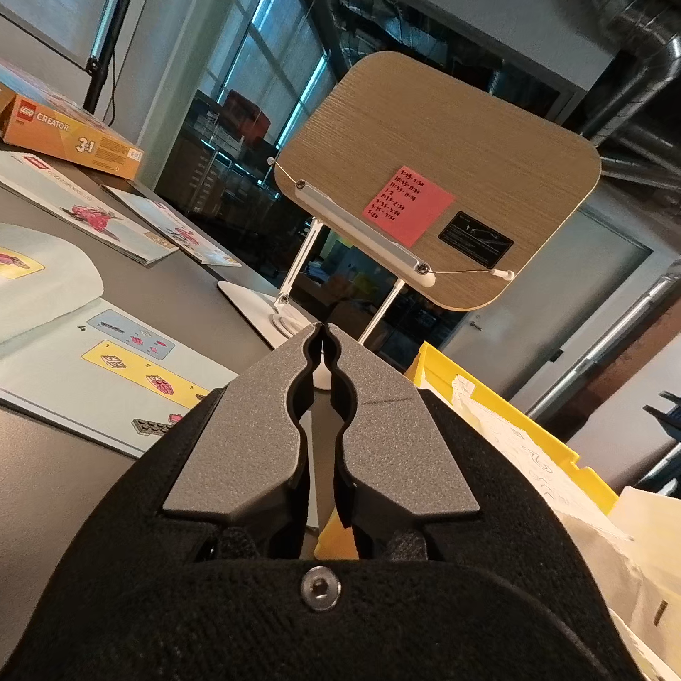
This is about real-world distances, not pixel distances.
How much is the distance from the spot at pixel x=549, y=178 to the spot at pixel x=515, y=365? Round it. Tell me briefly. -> Somewhere around 391 cm.
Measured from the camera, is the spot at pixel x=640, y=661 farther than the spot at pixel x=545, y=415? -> no
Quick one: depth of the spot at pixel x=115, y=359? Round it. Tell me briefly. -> The spot at pixel x=115, y=359 sits about 21 cm away.
